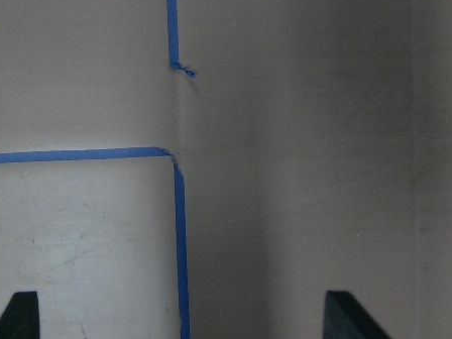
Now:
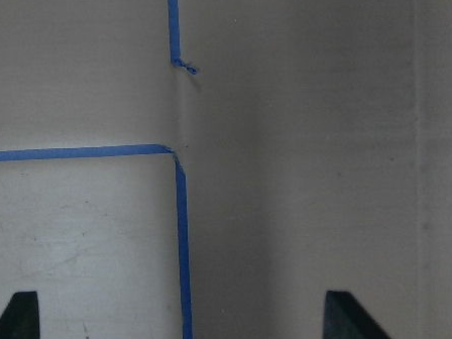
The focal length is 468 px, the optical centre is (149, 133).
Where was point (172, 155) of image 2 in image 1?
[170, 158]
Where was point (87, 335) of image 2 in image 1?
[85, 337]
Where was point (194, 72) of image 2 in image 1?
[192, 75]
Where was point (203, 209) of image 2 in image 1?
[201, 212]
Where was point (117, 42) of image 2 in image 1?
[116, 45]
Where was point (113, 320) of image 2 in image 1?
[111, 322]
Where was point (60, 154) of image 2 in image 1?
[58, 157]
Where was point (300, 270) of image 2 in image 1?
[297, 273]
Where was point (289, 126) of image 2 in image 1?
[287, 129]
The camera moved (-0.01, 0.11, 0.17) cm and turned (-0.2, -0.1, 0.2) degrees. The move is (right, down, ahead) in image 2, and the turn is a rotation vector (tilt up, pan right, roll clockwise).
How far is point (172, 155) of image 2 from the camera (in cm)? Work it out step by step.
Same point in image 1: (170, 158)
Lens distortion: small
With the camera's turn undone = (170, 158) rotated by (0.2, 0.1, -0.2) degrees = (171, 156)
Parallax in x = 171 - 172 = -1 px, too small to triangulate
Depth ~ 47.2 cm
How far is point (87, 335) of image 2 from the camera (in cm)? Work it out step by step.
Same point in image 1: (85, 337)
Lens distortion: small
With the camera's turn undone = (85, 337) rotated by (0.2, 0.1, -0.2) degrees = (87, 335)
Parallax in x = 87 - 87 = 0 px, too small to triangulate
Depth ~ 48.0 cm
